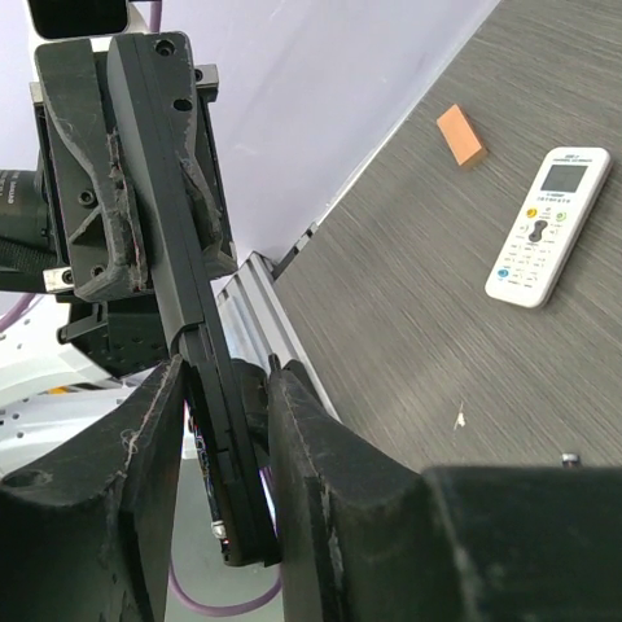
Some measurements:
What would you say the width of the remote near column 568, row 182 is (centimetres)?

4.9 centimetres

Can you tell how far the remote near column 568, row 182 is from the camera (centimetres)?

42.7 centimetres

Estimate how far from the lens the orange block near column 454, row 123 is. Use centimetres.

55.4 centimetres

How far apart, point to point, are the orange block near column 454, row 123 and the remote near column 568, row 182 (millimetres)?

159 millimetres

